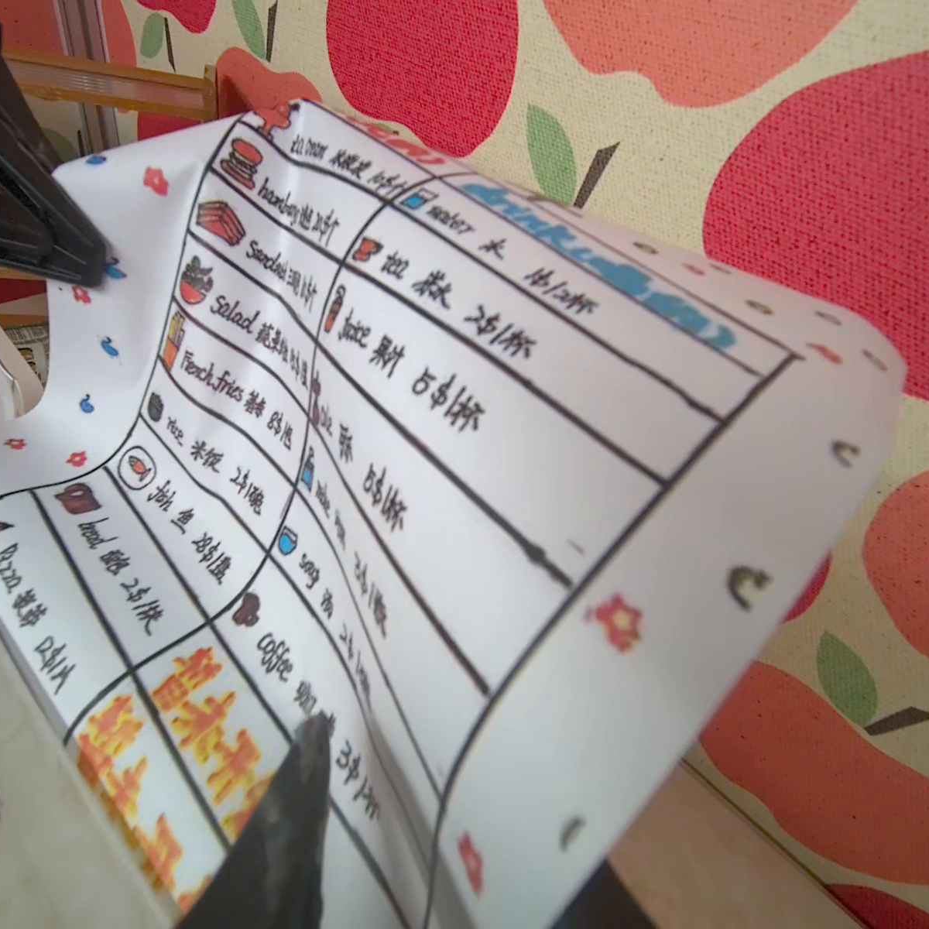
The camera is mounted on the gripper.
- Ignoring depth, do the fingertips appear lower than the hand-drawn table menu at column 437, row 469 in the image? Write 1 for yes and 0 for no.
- 1.
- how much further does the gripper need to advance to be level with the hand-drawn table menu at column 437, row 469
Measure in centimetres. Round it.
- I'd say 2 cm.
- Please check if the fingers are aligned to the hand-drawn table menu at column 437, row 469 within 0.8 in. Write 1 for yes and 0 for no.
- 0
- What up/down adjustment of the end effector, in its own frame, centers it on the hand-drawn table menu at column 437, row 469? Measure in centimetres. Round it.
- It's 4 cm up in the gripper's frame.
